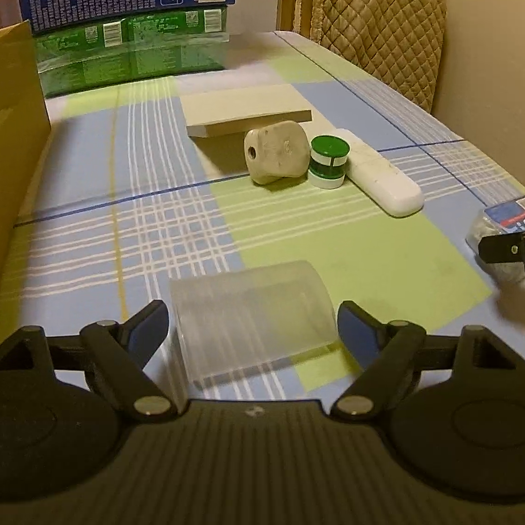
the depth move for the small green-lidded jar at pixel (330, 150) to reach the quilted cover at pixel (377, 14), relative to the camera, is farther
Along the image's vertical axis, the small green-lidded jar at pixel (330, 150) is displaced from the quilted cover at pixel (377, 14) in this direction: down.
For it to be horizontally centred in the picture, the quilted cover at pixel (377, 14) would have to travel to the left.
